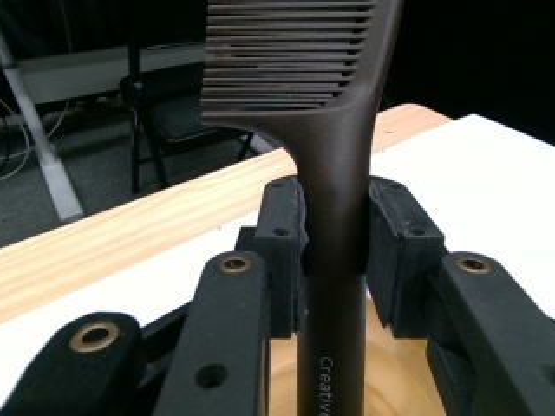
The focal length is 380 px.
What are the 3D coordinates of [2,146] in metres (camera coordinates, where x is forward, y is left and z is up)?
(1.604, 1.105, 0.249)

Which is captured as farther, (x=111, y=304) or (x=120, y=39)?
(x=120, y=39)

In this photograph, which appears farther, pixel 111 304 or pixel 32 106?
pixel 32 106

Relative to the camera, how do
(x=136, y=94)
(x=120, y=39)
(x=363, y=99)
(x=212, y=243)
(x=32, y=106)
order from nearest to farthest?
1. (x=363, y=99)
2. (x=212, y=243)
3. (x=136, y=94)
4. (x=32, y=106)
5. (x=120, y=39)

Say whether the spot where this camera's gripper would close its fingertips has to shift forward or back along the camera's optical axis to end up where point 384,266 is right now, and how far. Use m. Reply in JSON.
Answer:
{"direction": "back", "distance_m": 0.023}

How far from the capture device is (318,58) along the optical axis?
9.6cm

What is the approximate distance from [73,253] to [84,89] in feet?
4.507

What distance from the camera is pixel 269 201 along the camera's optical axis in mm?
94

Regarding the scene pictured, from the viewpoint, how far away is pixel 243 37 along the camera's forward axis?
98mm

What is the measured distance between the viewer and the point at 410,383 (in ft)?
0.503

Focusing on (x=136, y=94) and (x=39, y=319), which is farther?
(x=136, y=94)

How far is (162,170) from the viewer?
3.287 ft

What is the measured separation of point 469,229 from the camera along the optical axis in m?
0.312

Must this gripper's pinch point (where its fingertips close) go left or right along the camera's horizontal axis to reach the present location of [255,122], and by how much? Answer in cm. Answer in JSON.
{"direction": "left", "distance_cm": 2.4}

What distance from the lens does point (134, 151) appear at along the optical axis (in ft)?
3.794

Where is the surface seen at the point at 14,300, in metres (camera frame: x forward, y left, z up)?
(0.280, 0.185, -0.066)

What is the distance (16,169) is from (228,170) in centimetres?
143.9

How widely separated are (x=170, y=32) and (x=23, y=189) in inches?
37.52

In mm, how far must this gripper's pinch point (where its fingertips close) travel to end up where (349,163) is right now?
19

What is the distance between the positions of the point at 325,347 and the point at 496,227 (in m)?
0.278

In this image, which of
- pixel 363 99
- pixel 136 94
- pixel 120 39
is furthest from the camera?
pixel 120 39

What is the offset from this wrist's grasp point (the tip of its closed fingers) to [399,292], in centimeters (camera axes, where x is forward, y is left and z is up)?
(-3.0, -0.8, -1.6)

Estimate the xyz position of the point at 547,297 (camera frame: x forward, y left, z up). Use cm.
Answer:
(25.9, -19.7, -6.6)

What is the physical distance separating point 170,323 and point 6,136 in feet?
6.367

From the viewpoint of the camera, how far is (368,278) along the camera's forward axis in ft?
0.332

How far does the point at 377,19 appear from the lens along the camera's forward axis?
94 millimetres

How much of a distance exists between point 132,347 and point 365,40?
0.086 metres
